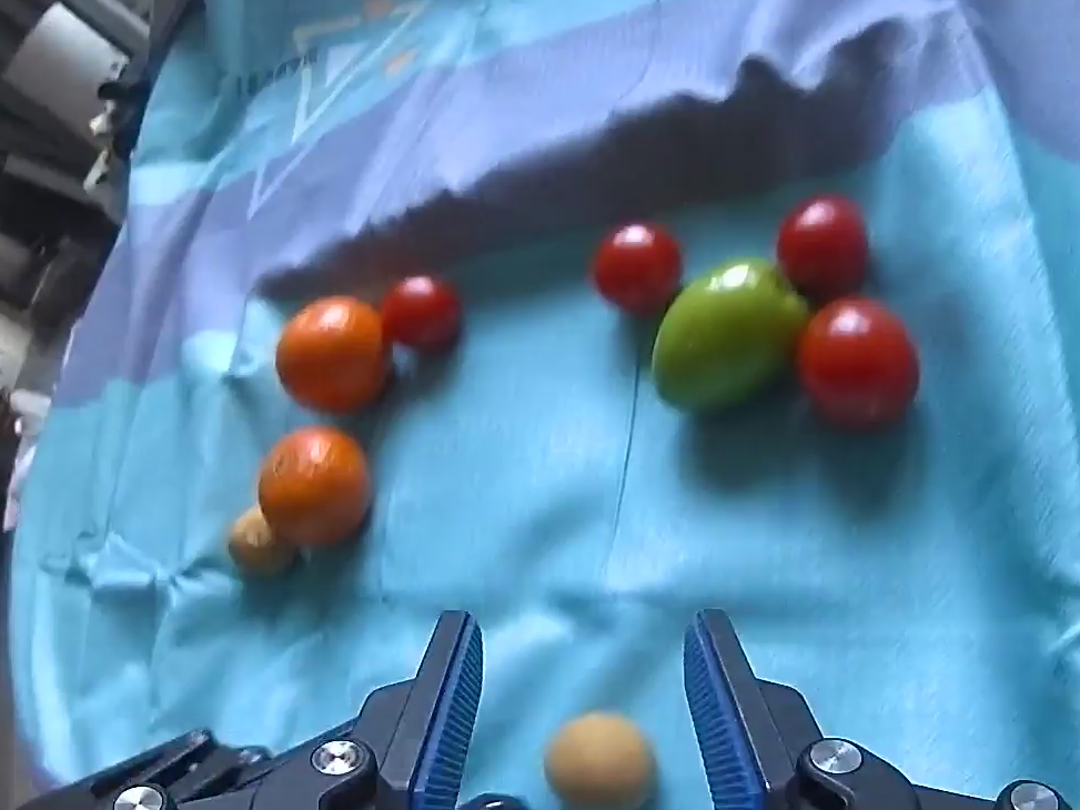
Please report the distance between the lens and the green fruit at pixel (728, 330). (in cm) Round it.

Measured from the camera, the green fruit at pixel (728, 330) is 16 centimeters away.

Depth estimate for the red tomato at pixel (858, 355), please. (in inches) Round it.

The depth of the red tomato at pixel (858, 355) is 6 inches.

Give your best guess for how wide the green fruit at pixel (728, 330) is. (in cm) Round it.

To grasp the green fruit at pixel (728, 330), the gripper must open about 4 centimeters.

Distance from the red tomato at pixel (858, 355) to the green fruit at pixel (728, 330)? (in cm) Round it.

The Euclidean distance from the green fruit at pixel (728, 330) to the red tomato at pixel (858, 355) measures 3 centimeters.

